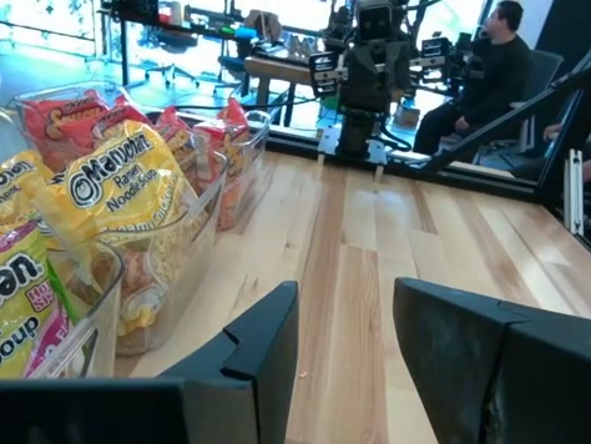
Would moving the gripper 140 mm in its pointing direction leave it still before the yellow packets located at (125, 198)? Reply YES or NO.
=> YES
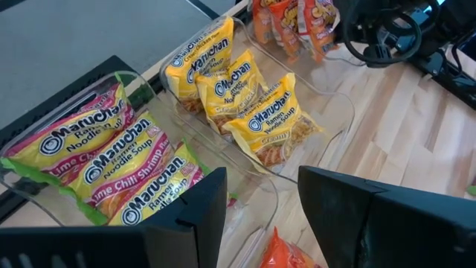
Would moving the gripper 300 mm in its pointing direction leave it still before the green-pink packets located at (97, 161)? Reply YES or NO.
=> NO
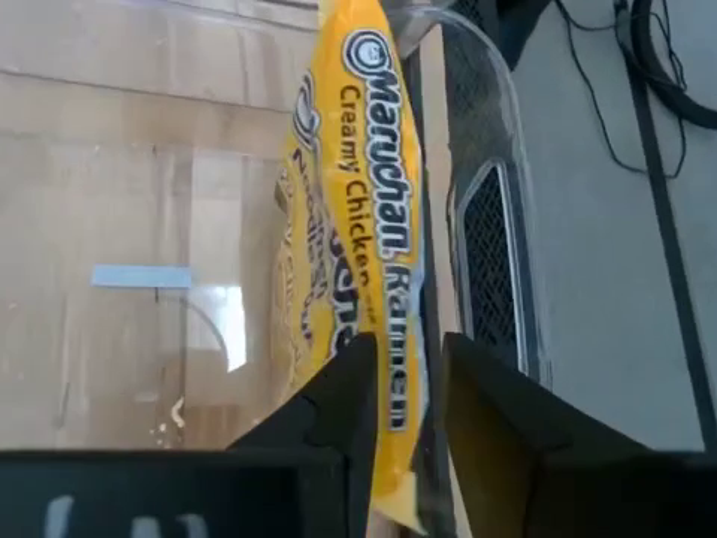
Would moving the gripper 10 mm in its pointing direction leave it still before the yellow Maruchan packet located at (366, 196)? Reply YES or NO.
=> YES
